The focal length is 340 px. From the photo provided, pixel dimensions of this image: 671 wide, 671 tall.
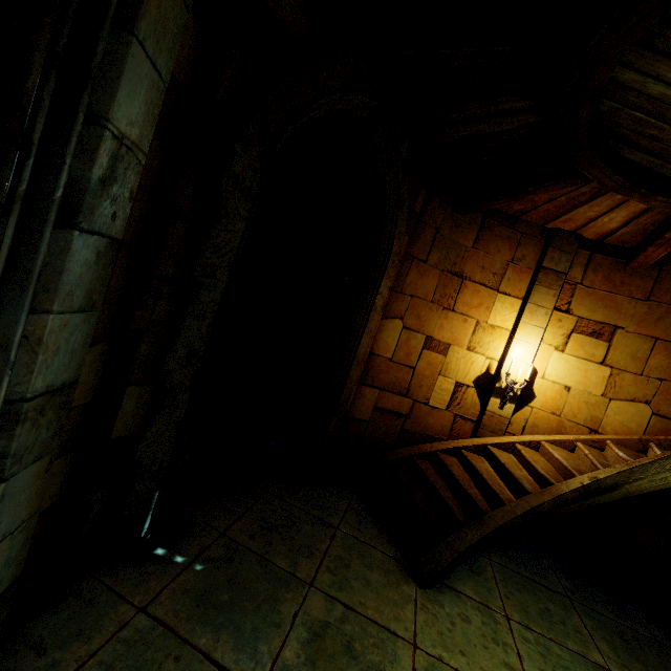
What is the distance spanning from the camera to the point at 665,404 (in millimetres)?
5695

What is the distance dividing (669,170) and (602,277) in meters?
3.09

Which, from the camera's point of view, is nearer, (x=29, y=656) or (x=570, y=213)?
(x=29, y=656)

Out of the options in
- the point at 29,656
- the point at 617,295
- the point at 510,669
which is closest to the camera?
the point at 29,656

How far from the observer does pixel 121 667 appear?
2.30 meters

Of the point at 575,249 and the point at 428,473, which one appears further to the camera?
the point at 575,249

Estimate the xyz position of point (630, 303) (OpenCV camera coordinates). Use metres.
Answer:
(5.37, -0.58, 6.11)

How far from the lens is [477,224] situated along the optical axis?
6.42 m

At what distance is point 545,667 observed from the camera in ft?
11.5

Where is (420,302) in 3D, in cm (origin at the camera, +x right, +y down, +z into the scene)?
(162, -63, 636)

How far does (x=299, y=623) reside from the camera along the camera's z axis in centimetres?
305

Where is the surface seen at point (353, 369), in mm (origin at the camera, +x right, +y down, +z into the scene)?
(313, 582, 5730)

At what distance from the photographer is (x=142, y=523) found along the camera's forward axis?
3240mm

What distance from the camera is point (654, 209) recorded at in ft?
15.8

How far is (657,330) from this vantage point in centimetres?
588

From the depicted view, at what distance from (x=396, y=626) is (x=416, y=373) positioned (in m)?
4.00

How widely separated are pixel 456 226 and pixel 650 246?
2858mm

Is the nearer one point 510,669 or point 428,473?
point 510,669

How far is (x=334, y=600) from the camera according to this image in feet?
11.3

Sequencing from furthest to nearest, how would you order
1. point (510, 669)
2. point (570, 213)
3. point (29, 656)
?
point (570, 213) → point (510, 669) → point (29, 656)

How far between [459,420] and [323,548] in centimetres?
387

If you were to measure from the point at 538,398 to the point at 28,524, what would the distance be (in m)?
7.32

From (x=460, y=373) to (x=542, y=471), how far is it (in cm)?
224
